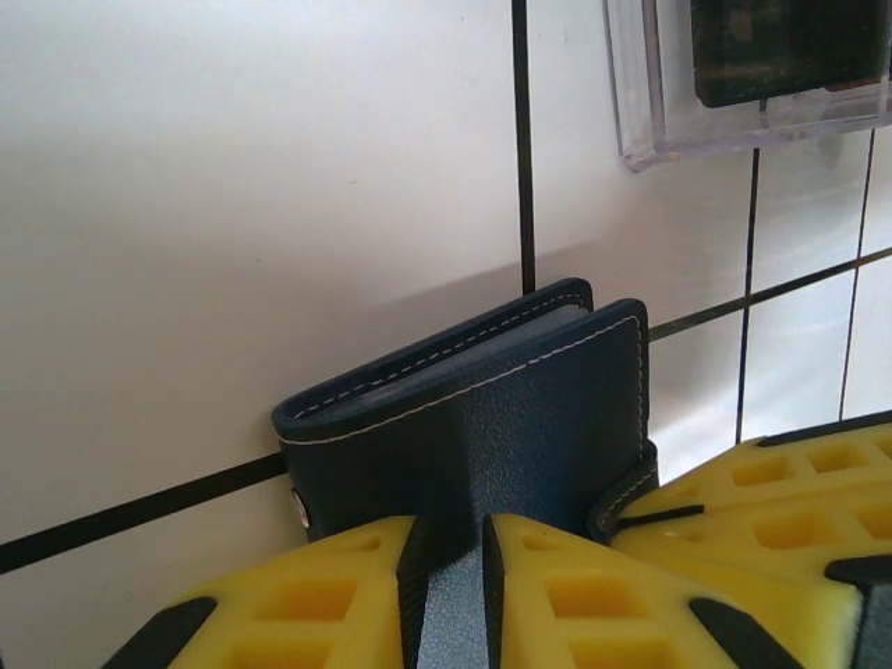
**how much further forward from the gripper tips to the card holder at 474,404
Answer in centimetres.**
0.8

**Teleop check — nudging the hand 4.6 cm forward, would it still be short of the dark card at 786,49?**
Yes.

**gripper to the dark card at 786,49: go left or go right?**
right

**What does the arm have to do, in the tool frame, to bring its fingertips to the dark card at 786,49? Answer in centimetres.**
right by 7.2, then up by 7.6, then forward by 6.5

